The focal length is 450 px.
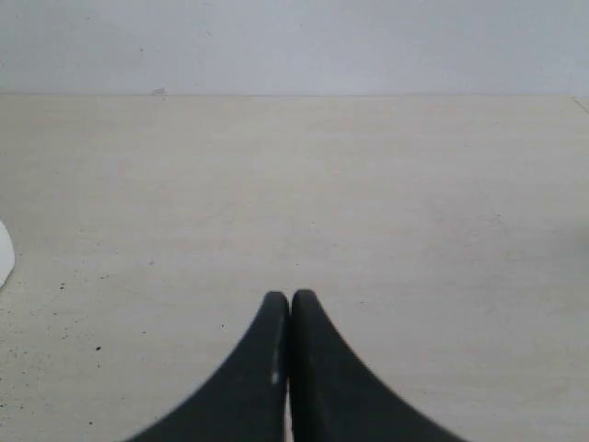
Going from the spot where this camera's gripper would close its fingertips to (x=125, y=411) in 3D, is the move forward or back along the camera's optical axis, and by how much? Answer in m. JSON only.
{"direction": "forward", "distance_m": 0.161}

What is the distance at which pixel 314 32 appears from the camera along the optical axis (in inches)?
24.23

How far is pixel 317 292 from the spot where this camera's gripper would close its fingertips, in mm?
241

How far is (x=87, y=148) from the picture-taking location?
21.82 inches

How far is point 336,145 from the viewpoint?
55.5 centimetres

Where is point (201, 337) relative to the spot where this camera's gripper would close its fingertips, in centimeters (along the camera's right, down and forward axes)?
(-6.5, 6.5, 20.4)

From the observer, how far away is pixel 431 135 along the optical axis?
57.2 centimetres

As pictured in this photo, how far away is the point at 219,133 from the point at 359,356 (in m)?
0.363

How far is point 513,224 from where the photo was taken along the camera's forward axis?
42.4 centimetres

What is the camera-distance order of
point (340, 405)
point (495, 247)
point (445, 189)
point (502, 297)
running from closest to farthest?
1. point (340, 405)
2. point (502, 297)
3. point (495, 247)
4. point (445, 189)

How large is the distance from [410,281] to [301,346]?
0.965ft

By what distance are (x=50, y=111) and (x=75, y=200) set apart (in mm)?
248

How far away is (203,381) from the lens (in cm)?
29.6

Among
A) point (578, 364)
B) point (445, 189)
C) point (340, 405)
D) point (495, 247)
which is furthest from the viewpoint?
point (445, 189)

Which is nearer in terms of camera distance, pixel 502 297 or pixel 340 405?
pixel 340 405

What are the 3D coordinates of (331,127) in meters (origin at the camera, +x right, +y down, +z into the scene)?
(0.051, -0.098, 0.595)

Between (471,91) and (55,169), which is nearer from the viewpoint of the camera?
(55,169)

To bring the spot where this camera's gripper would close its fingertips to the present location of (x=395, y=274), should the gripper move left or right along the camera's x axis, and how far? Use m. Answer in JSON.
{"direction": "right", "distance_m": 0.084}

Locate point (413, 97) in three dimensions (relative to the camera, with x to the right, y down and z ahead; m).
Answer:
(0.178, -0.155, 0.672)

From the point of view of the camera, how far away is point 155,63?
65.5 cm

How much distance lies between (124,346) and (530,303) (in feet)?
0.982

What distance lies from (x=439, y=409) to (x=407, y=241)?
15.7 centimetres

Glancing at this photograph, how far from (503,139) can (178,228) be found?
40.3 centimetres

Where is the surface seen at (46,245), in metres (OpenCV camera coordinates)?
(-0.220, 0.039, 0.408)

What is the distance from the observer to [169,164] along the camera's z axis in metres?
0.521

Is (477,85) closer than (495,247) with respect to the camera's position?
No

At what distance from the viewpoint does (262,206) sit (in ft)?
1.484
